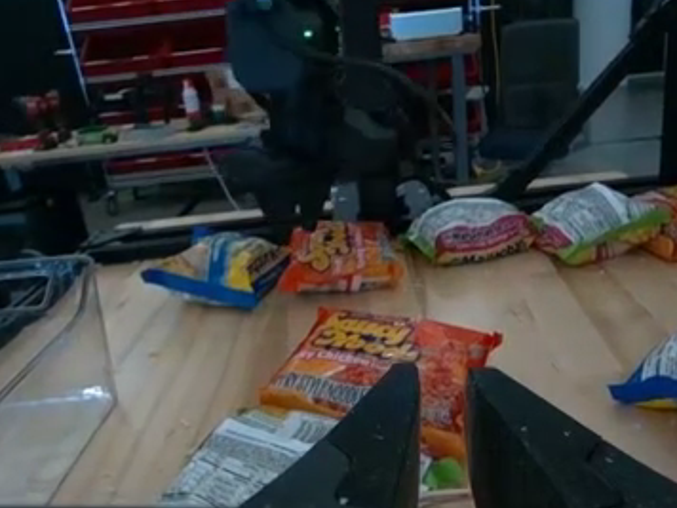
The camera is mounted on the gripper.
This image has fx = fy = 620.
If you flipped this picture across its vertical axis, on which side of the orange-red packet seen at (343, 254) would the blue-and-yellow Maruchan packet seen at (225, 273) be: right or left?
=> Right.
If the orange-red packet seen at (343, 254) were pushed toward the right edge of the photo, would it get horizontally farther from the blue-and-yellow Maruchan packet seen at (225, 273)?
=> Yes.
